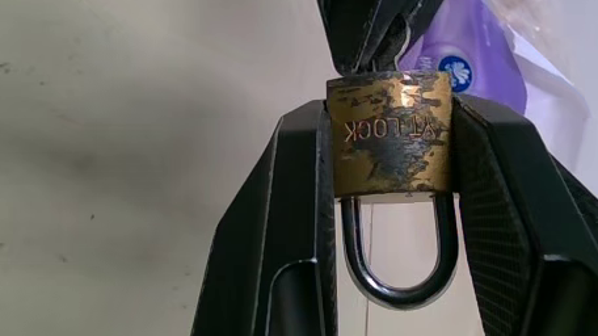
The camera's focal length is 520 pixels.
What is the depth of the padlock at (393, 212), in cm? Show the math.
True span ≈ 4.3 cm
Endpoints: (387, 73), (398, 307)
Span in the image = √((398 − 387)² + (307 − 73)²) = 234 px
Distance from the camera = focal length × true span / span in the image = 520 × 4.3 / 234 = 9.6 cm
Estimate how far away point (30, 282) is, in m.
0.139
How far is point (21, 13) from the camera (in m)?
0.152
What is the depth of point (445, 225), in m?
0.094
